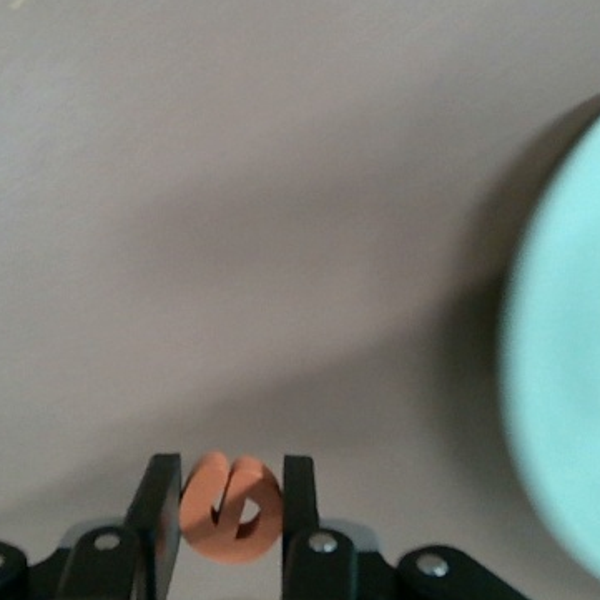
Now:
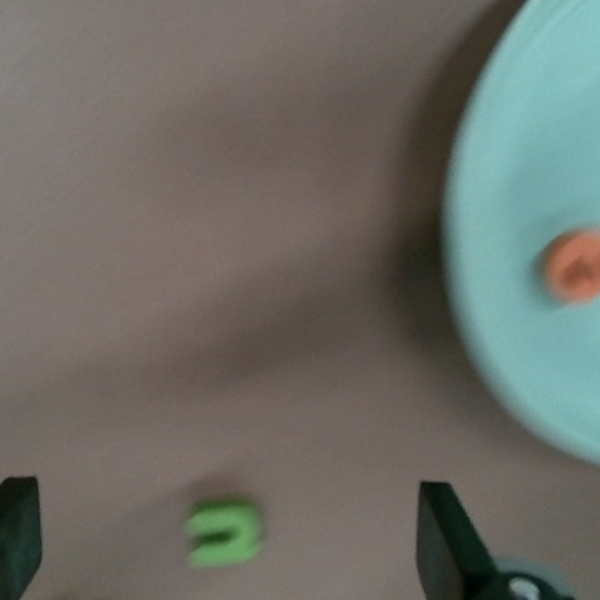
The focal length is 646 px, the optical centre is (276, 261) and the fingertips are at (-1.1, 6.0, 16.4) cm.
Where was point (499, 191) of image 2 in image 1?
[551, 300]
